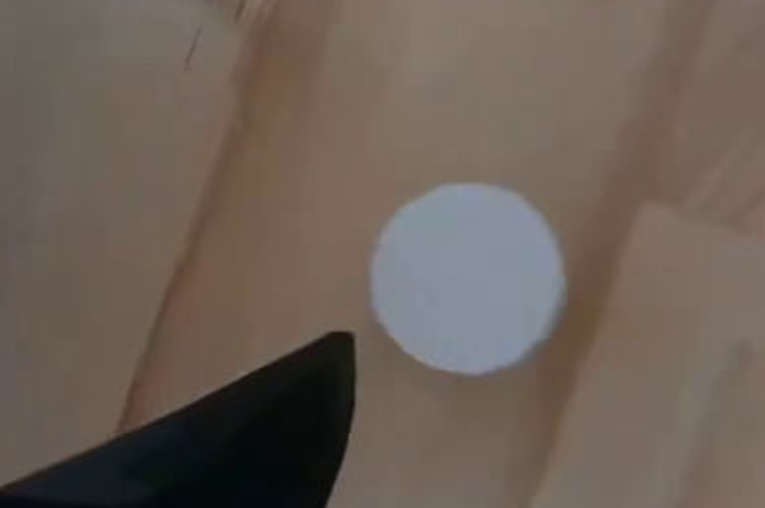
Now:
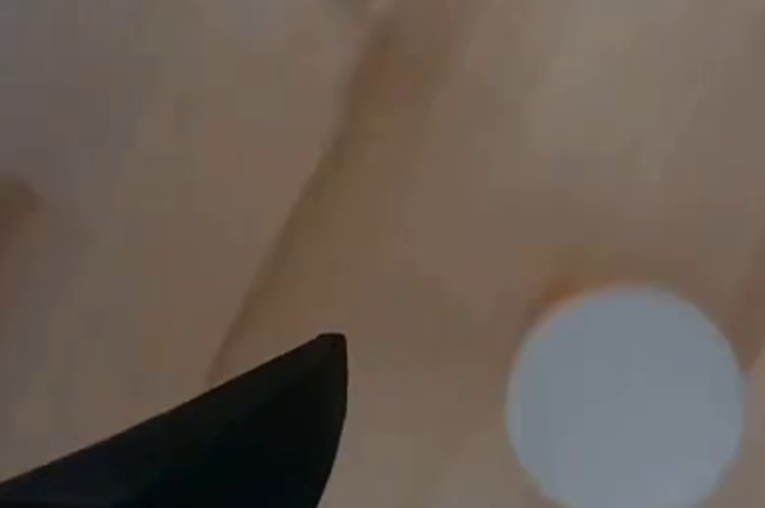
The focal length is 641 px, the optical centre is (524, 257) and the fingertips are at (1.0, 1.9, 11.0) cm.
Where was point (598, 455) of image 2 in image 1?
[452, 317]
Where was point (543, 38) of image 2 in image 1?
[404, 17]
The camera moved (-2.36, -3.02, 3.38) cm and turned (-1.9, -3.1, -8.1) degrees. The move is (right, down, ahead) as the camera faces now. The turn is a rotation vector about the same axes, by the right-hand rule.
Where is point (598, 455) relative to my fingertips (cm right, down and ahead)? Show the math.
Match in image 1: (452, 317)
Lens distortion: small
Corrected for the turn = (452, 317) rotated by (1.9, 3.1, 8.1) degrees = (481, 287)
Disparity in y = 287 - 455 = -168 px
Pixels from centre = 287 - 257 = 30 px
Depth = (focal length × move down - pixels from centre × move ahead) / disparity = (641 × (-3.02) - 30 × 3.38) / (-168) = (-1935.82 - 101.4) / (-168) = -2037.22 / (-168) = 12.1 cm
Right of the camera = (x - centre x) × depth / focal length = (598 - 524) × 12.1 / 641 = 1.4 cm
Down from the camera = (y - centre y) × depth / focal length = (455 - 257) × 12.1 / 641 = 3.7 cm
From the fingertips = (right, down, depth) - fingertips = (1.4, 3.7, 12.1) - (1.0, 1.9, 11.0) = (0.4, 1.8, 1.1) cm
Would the fingertips close on that exact spot? no
